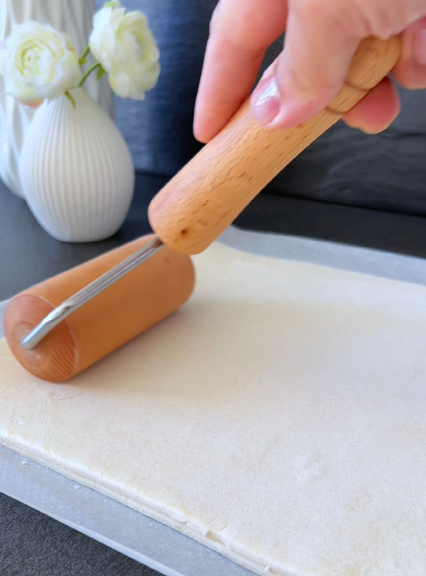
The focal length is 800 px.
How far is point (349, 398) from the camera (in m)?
0.295
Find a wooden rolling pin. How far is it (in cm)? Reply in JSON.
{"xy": [179, 233], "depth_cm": 26.2}
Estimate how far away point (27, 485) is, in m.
0.264
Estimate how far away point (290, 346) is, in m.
0.332
